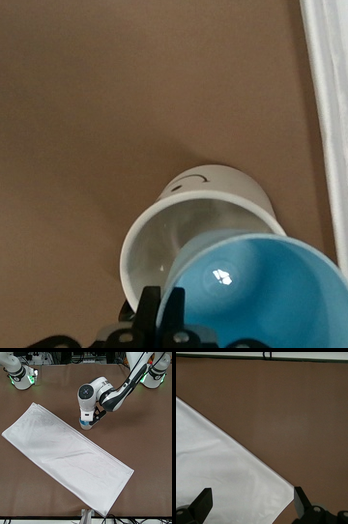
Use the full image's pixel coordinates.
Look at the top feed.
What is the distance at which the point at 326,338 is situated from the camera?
0.158m

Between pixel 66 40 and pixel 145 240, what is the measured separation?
14.2 centimetres

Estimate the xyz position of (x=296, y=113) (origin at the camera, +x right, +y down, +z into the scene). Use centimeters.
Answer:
(7.8, -3.9, 23.7)

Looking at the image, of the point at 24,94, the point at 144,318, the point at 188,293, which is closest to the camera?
the point at 144,318

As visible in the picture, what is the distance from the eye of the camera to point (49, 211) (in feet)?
0.916

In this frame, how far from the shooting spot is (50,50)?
254mm

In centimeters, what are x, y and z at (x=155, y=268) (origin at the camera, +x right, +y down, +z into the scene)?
(-1.1, 6.1, 24.2)

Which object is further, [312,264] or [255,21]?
[255,21]

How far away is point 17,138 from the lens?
10.68 inches

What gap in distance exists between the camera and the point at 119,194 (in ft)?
0.887

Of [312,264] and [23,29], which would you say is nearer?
[312,264]

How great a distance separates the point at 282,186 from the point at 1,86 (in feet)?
0.675

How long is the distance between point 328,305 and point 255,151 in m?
0.114

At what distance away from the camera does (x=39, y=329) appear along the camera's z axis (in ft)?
1.005

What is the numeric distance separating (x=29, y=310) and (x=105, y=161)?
14.0 cm

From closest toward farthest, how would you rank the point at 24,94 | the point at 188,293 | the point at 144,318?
the point at 144,318 → the point at 188,293 → the point at 24,94

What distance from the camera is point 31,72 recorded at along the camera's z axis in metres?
0.259

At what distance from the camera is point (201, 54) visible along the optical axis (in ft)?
0.790

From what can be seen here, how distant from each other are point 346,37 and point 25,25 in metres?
0.204

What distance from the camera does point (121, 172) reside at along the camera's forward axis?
267 mm

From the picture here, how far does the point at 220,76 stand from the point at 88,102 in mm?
92

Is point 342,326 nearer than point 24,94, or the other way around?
point 342,326

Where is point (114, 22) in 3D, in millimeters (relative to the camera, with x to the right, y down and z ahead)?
(-38, -98, 245)
